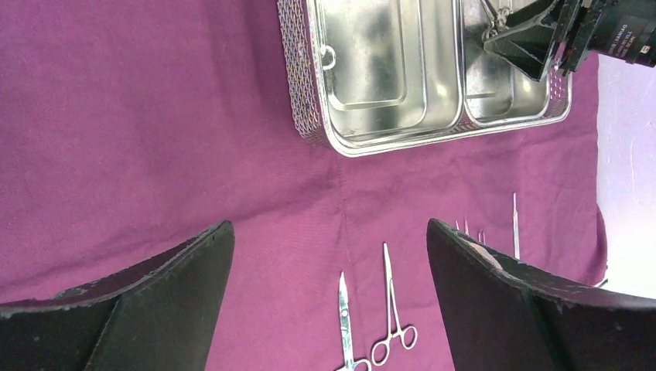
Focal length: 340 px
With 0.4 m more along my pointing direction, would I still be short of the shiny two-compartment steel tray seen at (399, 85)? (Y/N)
N.

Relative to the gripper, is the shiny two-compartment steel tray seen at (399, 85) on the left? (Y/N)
N.

